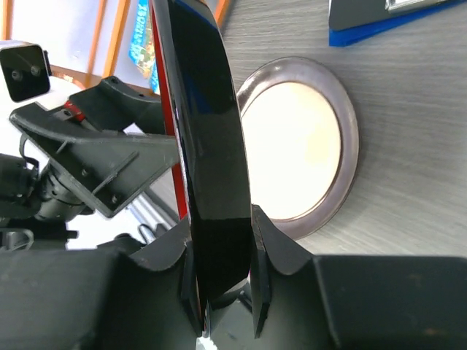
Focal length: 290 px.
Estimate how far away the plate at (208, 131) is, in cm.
9.5
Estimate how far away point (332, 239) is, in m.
0.319
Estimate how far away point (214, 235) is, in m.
0.095
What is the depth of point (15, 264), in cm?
3.3
